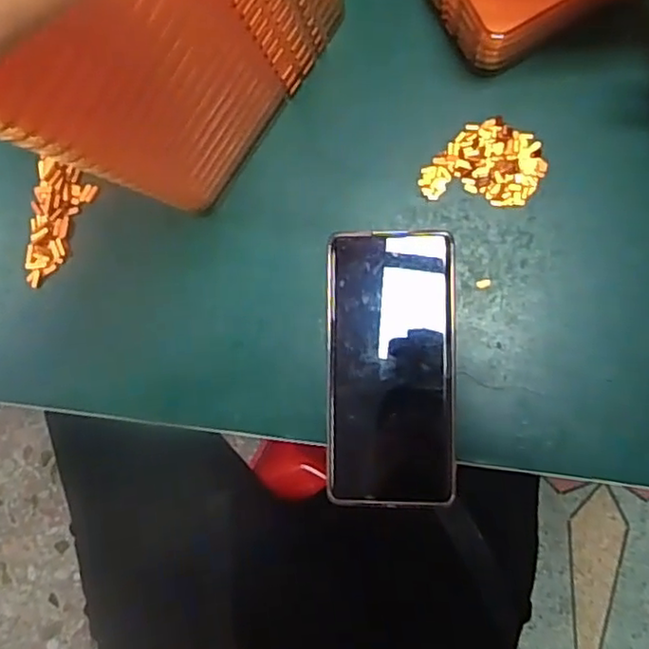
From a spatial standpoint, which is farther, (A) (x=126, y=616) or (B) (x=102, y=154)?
(A) (x=126, y=616)

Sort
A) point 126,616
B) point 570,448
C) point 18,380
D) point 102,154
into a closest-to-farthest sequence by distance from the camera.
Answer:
point 102,154
point 570,448
point 18,380
point 126,616

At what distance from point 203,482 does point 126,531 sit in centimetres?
9.0

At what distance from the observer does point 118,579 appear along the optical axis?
612 mm

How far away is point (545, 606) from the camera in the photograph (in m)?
1.184

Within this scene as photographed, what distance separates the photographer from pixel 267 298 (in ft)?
1.331

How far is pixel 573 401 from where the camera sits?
0.384 m

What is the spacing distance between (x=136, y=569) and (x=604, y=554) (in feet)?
2.999

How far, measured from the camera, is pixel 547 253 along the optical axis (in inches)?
15.18

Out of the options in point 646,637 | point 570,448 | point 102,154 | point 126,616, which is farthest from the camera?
point 646,637

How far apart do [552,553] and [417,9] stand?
104.6 centimetres

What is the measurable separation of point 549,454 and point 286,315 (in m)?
0.179

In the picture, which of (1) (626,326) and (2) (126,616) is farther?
(2) (126,616)

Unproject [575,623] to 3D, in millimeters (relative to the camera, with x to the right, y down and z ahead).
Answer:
(462, 551, 1184)

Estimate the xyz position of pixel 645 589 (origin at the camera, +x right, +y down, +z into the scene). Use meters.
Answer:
(0.589, 0.487, 1.180)

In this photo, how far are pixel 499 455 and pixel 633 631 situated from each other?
41.37 inches

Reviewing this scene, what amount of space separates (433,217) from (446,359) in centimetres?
8.6

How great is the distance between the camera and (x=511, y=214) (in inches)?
15.28

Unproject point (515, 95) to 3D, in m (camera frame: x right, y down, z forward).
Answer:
(0.115, -0.138, 0.387)

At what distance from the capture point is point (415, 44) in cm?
39.8

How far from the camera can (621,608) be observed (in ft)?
3.883

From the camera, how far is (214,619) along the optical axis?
22.81 inches

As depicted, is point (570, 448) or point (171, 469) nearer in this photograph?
point (570, 448)
